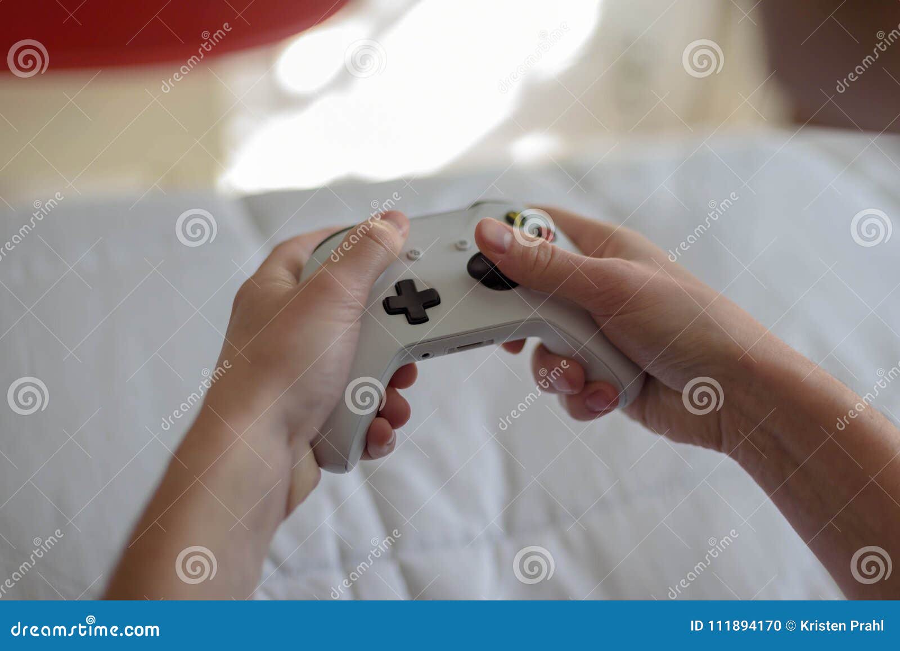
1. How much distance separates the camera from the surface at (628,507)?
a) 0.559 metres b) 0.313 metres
a
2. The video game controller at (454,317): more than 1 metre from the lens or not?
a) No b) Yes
a
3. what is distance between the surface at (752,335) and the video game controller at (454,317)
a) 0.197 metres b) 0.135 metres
b
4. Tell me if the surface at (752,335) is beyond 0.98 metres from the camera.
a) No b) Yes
a
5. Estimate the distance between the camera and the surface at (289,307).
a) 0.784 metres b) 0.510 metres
b
